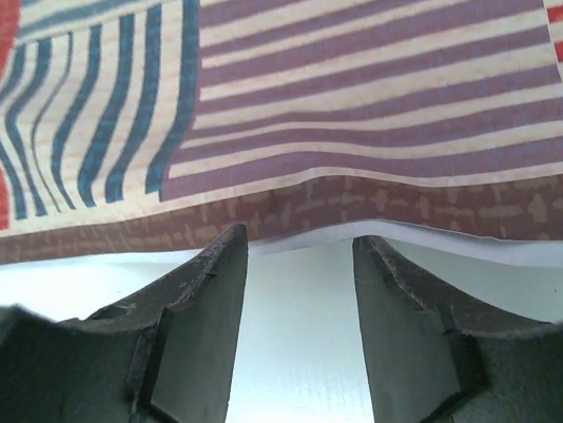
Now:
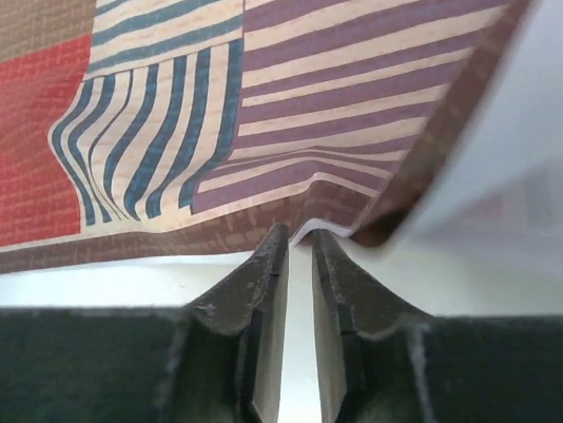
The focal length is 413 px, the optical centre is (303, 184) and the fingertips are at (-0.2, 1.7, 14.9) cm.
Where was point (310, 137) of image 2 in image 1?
[282, 100]
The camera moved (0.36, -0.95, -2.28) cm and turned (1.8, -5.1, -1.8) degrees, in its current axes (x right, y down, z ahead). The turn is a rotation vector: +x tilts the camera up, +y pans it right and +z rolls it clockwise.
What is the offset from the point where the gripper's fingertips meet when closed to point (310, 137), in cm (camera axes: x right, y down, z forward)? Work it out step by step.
In image 1: (282, 100)
Lens distortion: small
Without the rotation = (282, 100) rotated by (-1.8, 5.1, 1.8) degrees = (321, 113)
Disparity in y = 113 - 137 = -24 px
Pixels from centre = 113 - 184 = -71 px
Depth = (focal length * move down - pixels from centre * move ahead) / disparity = (413 * (-0.95) - (-71) * (-2.28)) / (-24) = (-392.35 - 161.88) / (-24) = -554.23 / (-24) = 23.1 cm
Right of the camera = (x - centre x) * depth / focal length = (310 - 303) * 23.1 / 413 = 0.4 cm
Down from the camera = (y - centre y) * depth / focal length = (137 - 184) * 23.1 / 413 = -2.6 cm
From the fingertips = (right, down, depth) - fingertips = (0.4, -2.6, 23.1) - (-0.2, 1.7, 14.9) = (0.6, -4.3, 8.2) cm
Between the fingers? no
